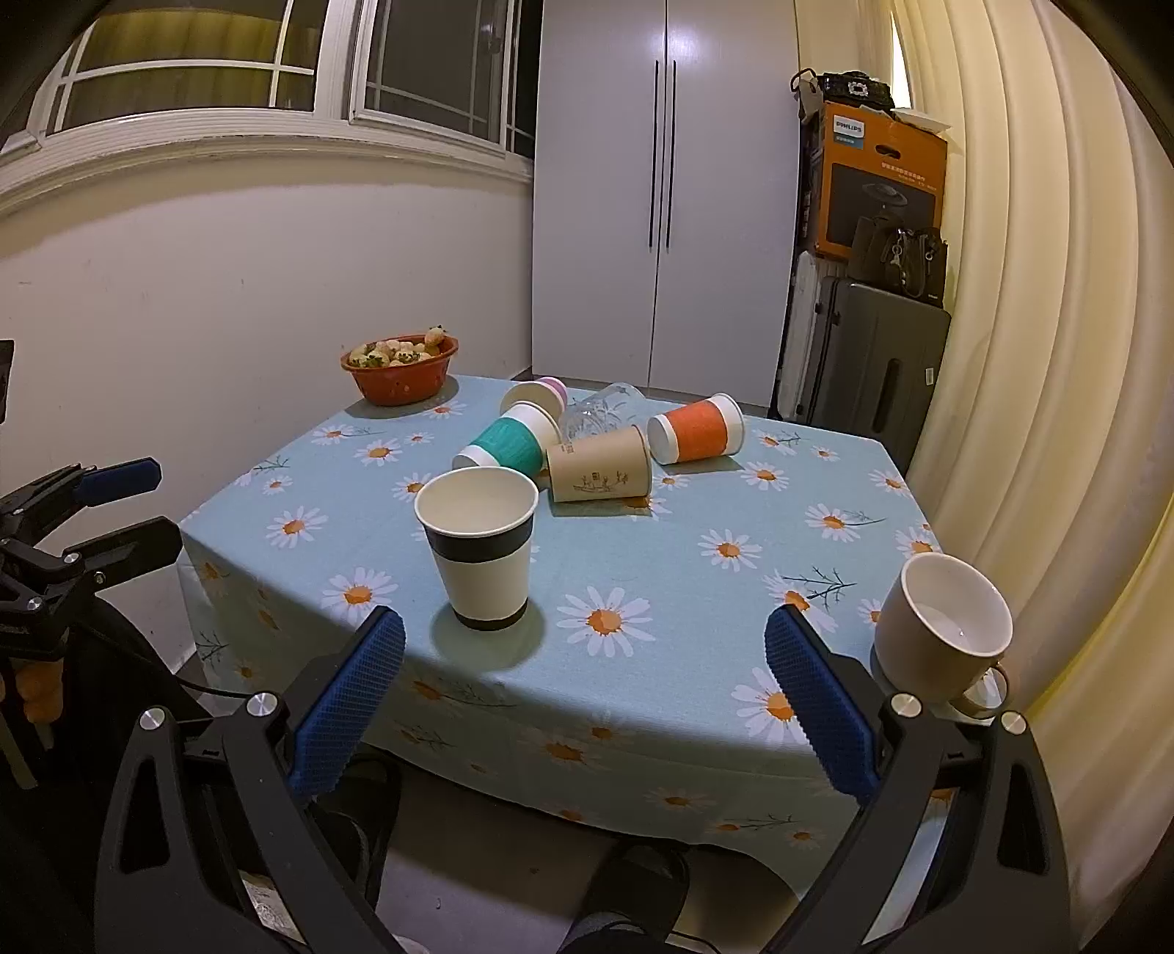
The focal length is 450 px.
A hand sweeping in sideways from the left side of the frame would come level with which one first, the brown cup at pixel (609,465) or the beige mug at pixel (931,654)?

the brown cup

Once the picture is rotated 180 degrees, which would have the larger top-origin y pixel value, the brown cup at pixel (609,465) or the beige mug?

the brown cup

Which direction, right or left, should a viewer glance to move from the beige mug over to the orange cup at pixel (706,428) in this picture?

left

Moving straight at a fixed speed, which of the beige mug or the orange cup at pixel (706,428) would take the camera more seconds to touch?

the orange cup

